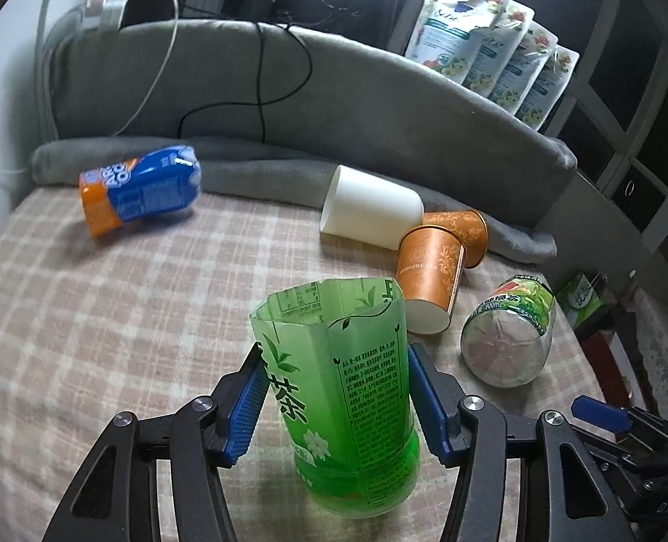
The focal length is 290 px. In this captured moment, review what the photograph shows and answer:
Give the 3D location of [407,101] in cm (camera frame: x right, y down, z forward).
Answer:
(8.4, -19.8, 28.3)

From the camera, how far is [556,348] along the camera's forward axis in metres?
0.291

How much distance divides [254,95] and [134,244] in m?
0.200

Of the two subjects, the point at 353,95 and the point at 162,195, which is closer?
the point at 162,195

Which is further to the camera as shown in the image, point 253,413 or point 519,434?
point 253,413

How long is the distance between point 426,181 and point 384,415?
34.1 cm

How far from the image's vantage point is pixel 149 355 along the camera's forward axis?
165mm

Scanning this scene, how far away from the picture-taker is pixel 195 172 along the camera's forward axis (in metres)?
0.236

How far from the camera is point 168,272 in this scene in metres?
0.216

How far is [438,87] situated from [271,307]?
313 mm

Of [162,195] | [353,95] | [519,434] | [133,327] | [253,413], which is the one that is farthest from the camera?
[353,95]

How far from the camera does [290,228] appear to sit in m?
0.301

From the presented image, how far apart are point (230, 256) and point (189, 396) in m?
0.133

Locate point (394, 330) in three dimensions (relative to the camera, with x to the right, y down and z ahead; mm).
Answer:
(20, 20, 93)

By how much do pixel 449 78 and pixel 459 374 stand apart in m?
0.419

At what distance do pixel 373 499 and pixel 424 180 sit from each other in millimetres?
367

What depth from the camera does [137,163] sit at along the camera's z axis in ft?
0.667

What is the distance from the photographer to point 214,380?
0.563 ft

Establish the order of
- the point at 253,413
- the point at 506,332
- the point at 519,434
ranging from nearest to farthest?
the point at 519,434
the point at 253,413
the point at 506,332

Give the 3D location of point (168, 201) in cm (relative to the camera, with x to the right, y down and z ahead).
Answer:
(-15.4, -6.5, 23.0)

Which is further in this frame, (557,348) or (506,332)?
(557,348)

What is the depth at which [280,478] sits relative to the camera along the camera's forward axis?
13.8 cm

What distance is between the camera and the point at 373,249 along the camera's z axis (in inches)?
12.36
